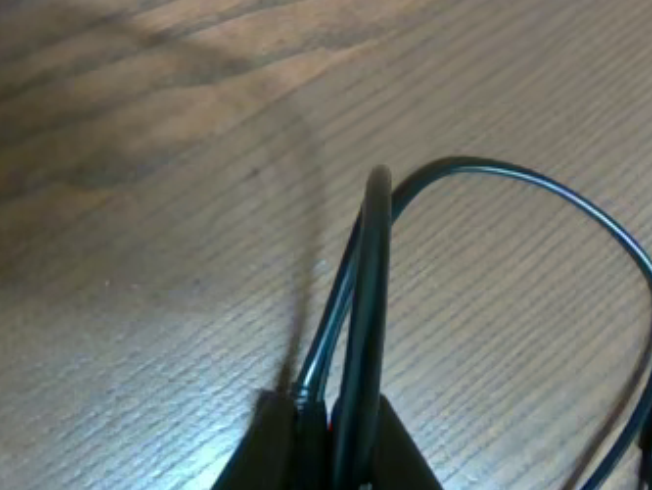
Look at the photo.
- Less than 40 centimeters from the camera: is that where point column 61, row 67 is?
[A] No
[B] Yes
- [B]
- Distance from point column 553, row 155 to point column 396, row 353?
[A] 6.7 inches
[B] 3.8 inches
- [B]
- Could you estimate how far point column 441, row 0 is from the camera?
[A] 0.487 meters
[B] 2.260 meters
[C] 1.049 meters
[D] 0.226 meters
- [D]
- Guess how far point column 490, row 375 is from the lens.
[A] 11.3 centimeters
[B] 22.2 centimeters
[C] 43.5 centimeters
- [B]
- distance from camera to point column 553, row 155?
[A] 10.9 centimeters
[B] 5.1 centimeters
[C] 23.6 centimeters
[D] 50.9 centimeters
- [C]
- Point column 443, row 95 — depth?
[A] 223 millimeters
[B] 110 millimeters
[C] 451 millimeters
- [A]
